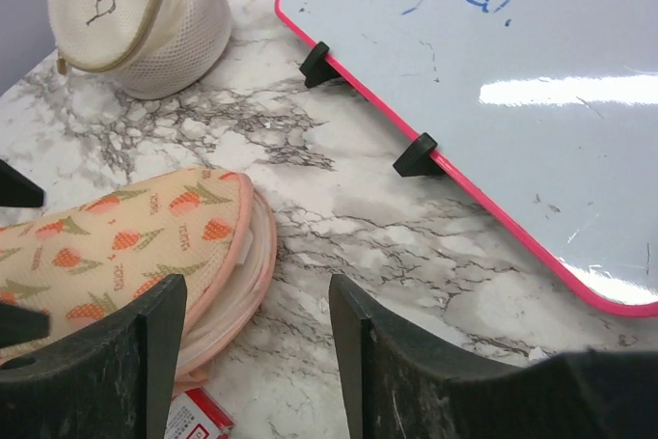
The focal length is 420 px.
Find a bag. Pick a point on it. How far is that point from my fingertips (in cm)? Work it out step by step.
Where the fingertips would meet: at (254, 282), depth ≈ 14.9 cm
Bag: at (150, 40), depth ≈ 40.5 cm
Ahead = object depth - fingertip depth = 40.5 - 14.9 = 25.6 cm
Right of the fingertips ≈ -11.4 cm
Down from the fingertips ≈ -20.4 cm
Distance = √(ahead² + right² + down²) = √(25.6² + (-11.4)² + (-20.4)²) = 34.7 cm
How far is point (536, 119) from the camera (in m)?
0.24
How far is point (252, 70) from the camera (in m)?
0.45
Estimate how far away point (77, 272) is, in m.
0.29
